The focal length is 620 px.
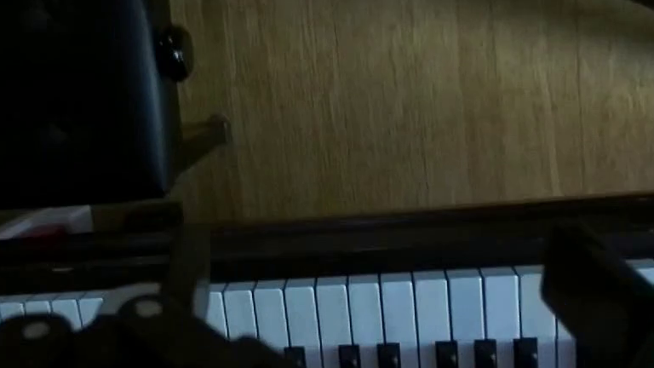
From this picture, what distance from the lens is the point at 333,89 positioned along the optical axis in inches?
45.84

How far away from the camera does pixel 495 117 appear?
3.794ft

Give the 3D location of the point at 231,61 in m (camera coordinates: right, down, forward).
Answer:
(-0.182, -0.231, 1.166)

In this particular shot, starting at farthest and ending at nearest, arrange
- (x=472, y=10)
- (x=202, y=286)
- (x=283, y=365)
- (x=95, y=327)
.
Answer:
(x=472, y=10), (x=202, y=286), (x=95, y=327), (x=283, y=365)

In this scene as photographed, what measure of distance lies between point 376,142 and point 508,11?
12.51 inches

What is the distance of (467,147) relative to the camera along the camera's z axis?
46.04 inches

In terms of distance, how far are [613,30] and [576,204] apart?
728 mm

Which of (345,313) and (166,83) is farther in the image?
(166,83)

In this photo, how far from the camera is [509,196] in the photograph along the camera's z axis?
1182 millimetres

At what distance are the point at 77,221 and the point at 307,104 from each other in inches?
19.32

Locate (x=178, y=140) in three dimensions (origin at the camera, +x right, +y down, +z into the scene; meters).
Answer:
(-0.193, -0.056, 0.796)

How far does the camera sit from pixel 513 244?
462 millimetres

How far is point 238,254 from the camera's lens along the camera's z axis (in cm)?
48.4

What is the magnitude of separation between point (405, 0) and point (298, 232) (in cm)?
73.5

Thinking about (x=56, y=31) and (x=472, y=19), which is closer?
(x=56, y=31)

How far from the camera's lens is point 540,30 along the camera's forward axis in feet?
3.69

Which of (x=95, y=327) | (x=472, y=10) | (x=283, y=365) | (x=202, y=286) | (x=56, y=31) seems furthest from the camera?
(x=472, y=10)

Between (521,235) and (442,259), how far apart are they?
0.06m

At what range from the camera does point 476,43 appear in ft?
3.72

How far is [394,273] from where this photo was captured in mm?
470

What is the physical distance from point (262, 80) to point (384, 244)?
0.75 m

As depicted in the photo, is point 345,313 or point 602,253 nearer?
point 602,253

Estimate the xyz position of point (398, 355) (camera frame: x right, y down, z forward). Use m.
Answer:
(0.051, 0.126, 0.468)
